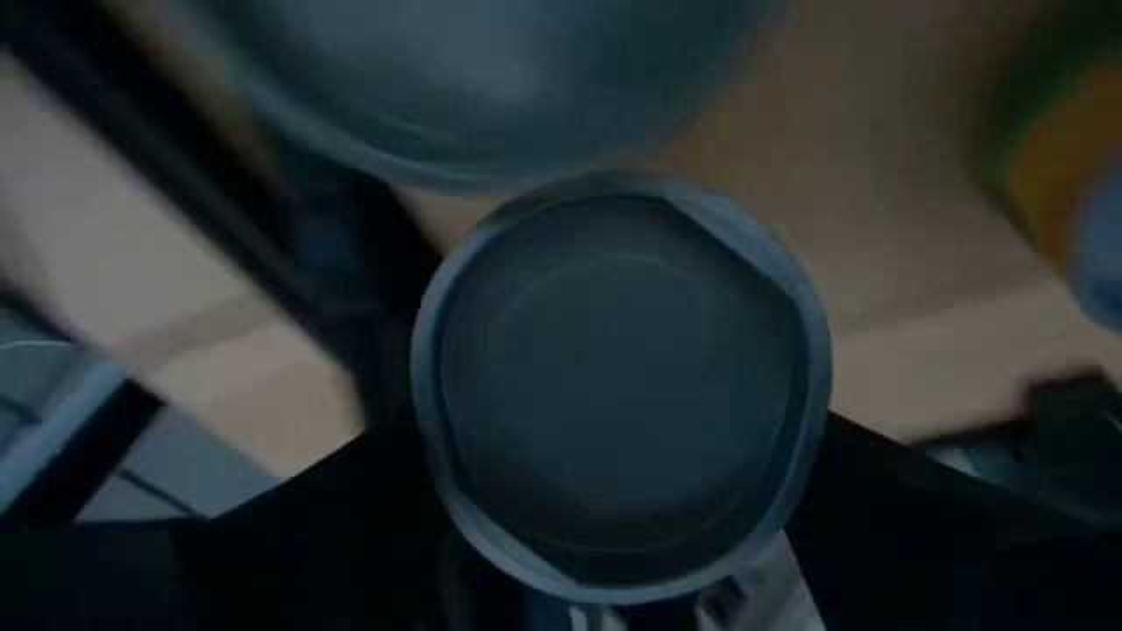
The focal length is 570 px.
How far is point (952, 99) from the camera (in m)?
0.156
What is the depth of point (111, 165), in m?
0.185
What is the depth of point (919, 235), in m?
0.185
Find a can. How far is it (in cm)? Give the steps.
Pixel: (617, 379)
Edges: (420, 424), (829, 353)
Size in pixels = √((829 - 420)² + (424 - 353)²) = 415 px
Physical size ≈ 6.2 cm
Distance from the camera = focal length · physical size / size in pixels = 570 · 6.2 / 415 = 8.5 cm
